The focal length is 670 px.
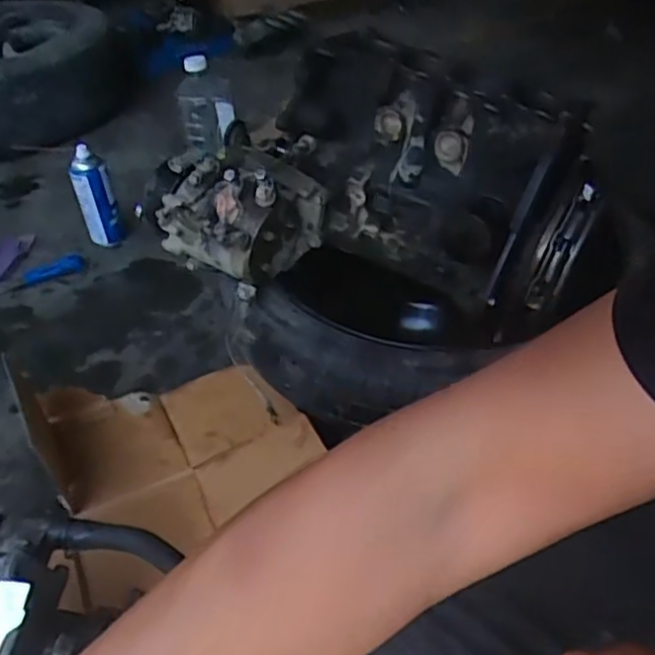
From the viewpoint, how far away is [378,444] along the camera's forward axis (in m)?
0.288

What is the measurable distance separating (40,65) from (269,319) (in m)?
1.040

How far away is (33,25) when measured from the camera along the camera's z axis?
1793mm

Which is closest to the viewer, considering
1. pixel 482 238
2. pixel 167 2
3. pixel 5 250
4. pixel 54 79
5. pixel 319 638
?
pixel 319 638

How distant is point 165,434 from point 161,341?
20.9 cm

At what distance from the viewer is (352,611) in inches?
11.72

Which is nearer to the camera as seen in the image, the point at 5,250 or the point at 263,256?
the point at 263,256

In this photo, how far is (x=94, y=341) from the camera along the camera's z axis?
1128 millimetres

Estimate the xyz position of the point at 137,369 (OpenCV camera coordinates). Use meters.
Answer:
(-0.291, 0.064, 1.030)

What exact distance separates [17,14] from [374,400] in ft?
5.510

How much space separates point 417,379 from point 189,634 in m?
0.541

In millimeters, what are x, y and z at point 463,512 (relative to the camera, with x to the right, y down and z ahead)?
(56, 76, 279)

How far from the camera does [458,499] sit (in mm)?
277

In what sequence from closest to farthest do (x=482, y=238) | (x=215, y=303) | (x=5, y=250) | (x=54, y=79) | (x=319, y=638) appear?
(x=319, y=638) → (x=482, y=238) → (x=215, y=303) → (x=5, y=250) → (x=54, y=79)

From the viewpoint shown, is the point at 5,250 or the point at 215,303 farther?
the point at 5,250

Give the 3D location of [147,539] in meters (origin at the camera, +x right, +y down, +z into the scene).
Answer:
(-0.165, 0.195, 0.619)

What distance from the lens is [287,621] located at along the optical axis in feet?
0.963

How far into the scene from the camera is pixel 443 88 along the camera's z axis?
86.3 centimetres

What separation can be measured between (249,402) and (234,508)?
0.544 ft

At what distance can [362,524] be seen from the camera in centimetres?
28.4

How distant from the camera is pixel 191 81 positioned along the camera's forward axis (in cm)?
132.6

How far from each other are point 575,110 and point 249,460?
609 millimetres

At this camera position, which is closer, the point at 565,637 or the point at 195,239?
the point at 565,637
